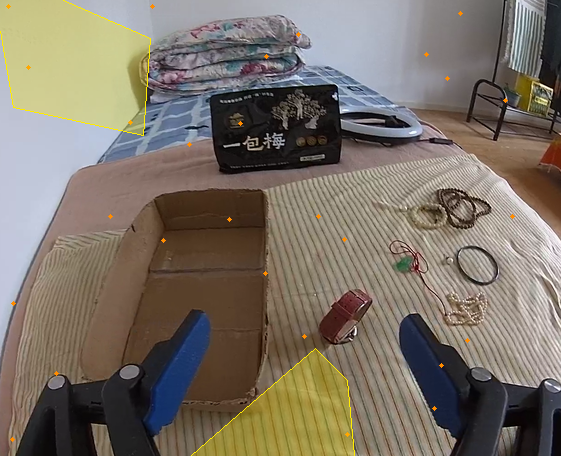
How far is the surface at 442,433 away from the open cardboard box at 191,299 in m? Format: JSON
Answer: {"answer_m": 0.30}
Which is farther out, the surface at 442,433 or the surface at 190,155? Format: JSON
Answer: {"answer": "surface at 190,155"}
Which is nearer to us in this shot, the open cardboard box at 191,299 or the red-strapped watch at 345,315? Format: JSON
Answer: {"answer": "red-strapped watch"}
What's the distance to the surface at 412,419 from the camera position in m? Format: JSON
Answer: {"answer_m": 0.19}
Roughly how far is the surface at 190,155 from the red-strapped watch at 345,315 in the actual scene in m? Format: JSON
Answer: {"answer_m": 0.50}
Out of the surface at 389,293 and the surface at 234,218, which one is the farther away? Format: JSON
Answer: {"answer": "surface at 234,218"}
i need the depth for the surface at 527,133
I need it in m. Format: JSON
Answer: {"answer_m": 1.63}
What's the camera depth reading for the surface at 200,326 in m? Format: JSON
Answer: {"answer_m": 0.10}
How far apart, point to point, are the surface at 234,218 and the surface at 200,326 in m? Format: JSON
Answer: {"answer_m": 0.28}
